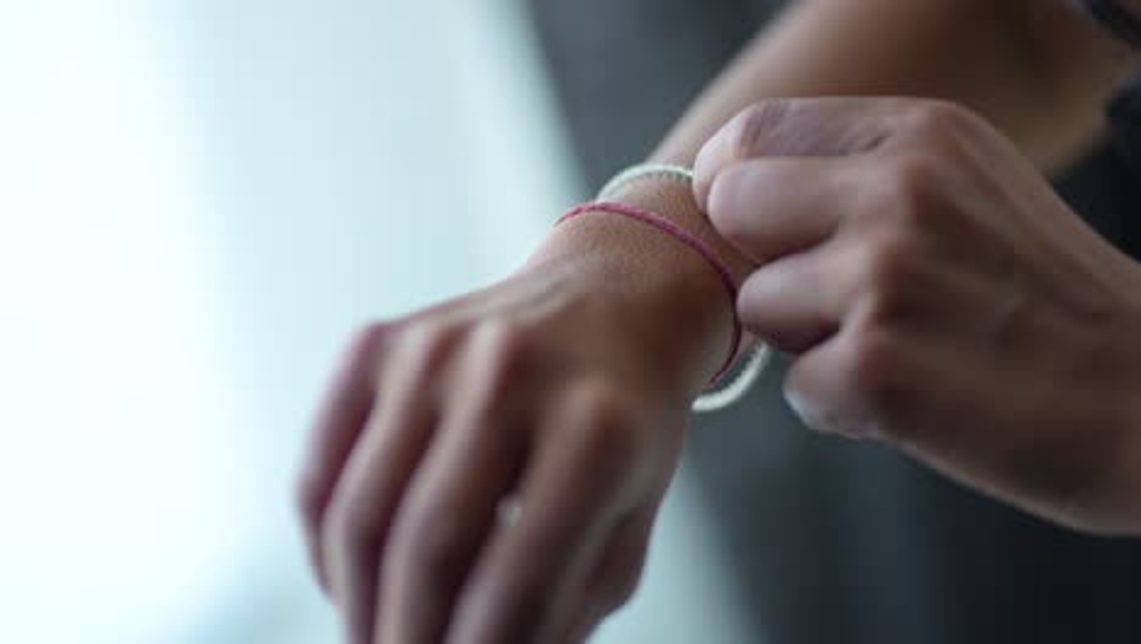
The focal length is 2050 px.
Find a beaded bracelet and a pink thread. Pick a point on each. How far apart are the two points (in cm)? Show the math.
Beaded bracelet: pixel (710, 257), depth: about 49.3 cm
Pink thread: pixel (688, 242), depth: about 49.3 cm
Gap across the image: about 0.6 cm
Depth gap = 49.3 - 49.3 = 0.0 cm
Total distance = sqrt(gap across the image^2 + depth gap^2) = sqrt(0.6^2 + 0.0^2) = 0.6 cm
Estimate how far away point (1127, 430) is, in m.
0.468
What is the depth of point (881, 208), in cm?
45.6
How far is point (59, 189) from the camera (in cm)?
67.3
